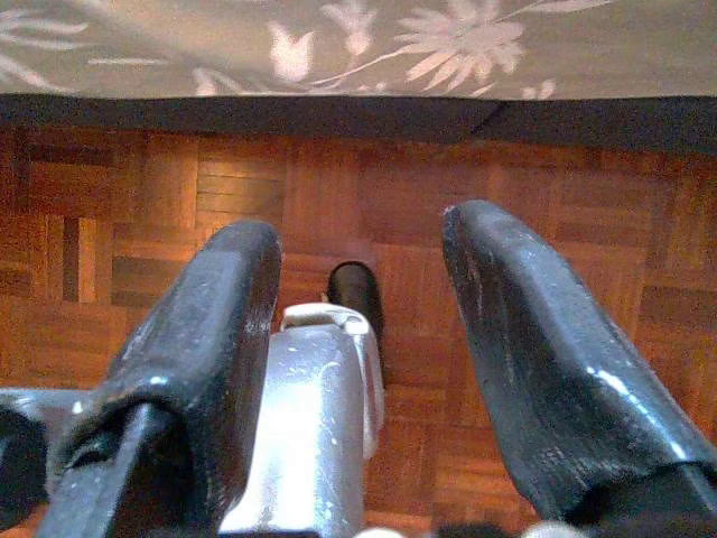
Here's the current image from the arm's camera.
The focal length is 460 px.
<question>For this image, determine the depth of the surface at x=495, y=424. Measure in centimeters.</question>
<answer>7.6 centimeters</answer>
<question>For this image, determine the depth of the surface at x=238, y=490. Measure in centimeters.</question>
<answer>6.9 centimeters</answer>
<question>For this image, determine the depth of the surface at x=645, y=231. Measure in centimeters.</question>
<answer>63.8 centimeters</answer>
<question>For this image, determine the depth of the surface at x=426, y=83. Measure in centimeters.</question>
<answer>33.4 centimeters</answer>
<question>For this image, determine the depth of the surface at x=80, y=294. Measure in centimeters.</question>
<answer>71.7 centimeters</answer>
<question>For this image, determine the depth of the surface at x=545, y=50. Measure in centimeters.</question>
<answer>28.9 centimeters</answer>
